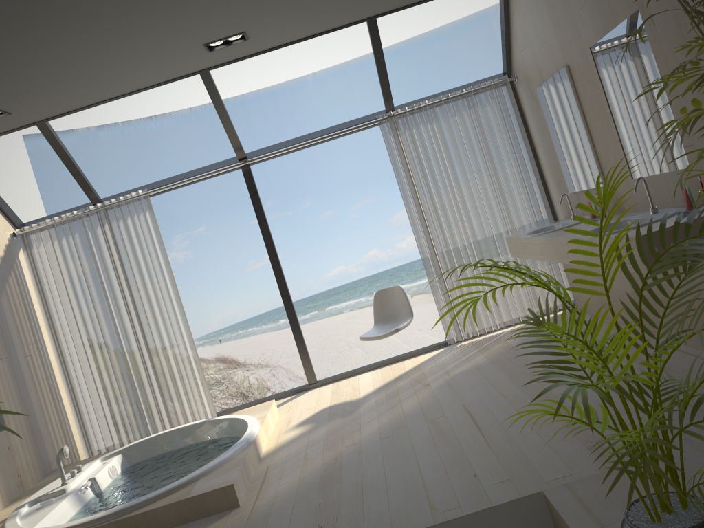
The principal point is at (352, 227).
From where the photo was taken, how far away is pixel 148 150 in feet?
49.0

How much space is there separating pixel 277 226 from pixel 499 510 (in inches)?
531

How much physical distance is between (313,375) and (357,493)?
8.21ft

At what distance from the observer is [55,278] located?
5.25 metres

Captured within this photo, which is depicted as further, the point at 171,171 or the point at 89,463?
the point at 171,171

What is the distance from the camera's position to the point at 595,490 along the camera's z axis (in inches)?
88.4

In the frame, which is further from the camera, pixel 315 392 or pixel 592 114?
pixel 315 392

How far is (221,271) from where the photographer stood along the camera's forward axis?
49.8ft

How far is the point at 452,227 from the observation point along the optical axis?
5.23 metres

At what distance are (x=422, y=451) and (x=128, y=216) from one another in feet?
11.1

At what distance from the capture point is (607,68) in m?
3.67

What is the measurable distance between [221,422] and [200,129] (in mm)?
11863

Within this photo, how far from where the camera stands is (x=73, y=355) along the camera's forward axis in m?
5.25

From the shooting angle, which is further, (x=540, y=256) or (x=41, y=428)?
(x=41, y=428)

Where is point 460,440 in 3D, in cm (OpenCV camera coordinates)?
(56, 109, 313)

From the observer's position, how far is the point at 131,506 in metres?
3.23

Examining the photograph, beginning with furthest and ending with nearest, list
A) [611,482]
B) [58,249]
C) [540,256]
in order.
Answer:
[58,249]
[540,256]
[611,482]

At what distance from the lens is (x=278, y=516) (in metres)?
2.90

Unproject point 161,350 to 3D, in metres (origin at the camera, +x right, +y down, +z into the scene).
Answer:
(-1.65, 1.06, 5.27)

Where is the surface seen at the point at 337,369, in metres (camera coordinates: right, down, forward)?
(-0.38, 3.63, 15.55)

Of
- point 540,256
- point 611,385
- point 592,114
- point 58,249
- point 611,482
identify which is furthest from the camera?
point 58,249

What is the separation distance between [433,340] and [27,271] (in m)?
11.6

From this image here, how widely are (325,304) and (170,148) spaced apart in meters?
5.50
